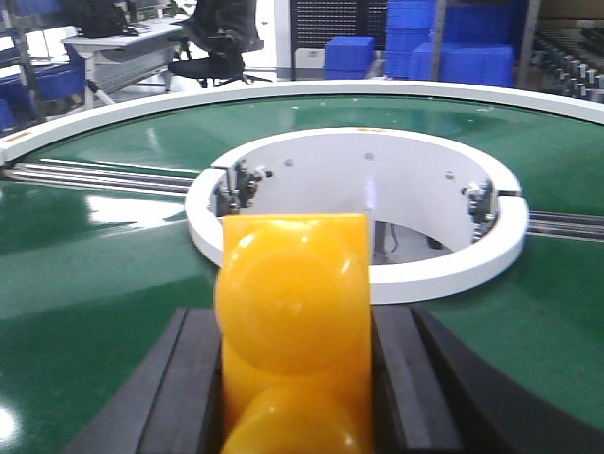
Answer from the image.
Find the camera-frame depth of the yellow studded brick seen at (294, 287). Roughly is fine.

9 cm.

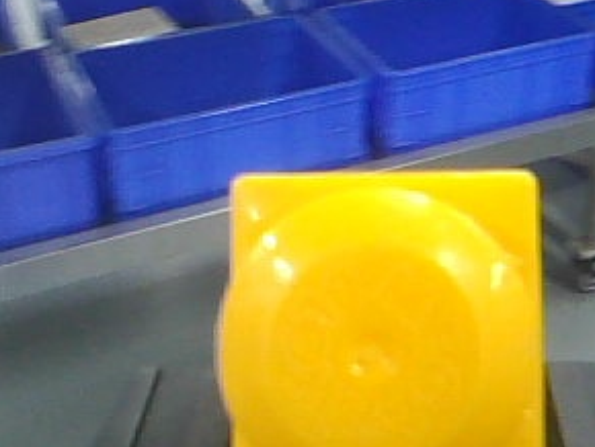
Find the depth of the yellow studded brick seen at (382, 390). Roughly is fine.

9 cm.

